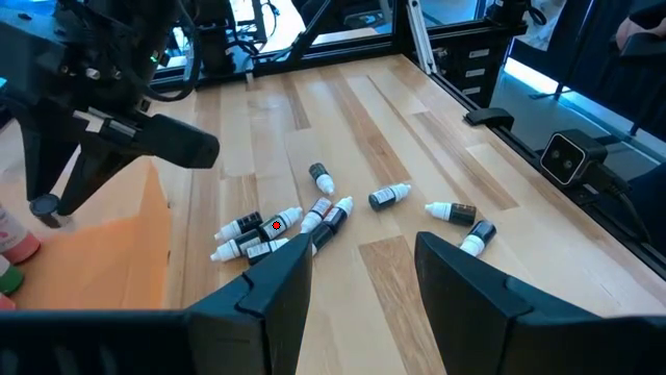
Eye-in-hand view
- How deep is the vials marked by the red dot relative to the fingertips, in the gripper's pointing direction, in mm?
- Still 201mm.
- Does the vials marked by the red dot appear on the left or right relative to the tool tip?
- Pretty sure it's left.
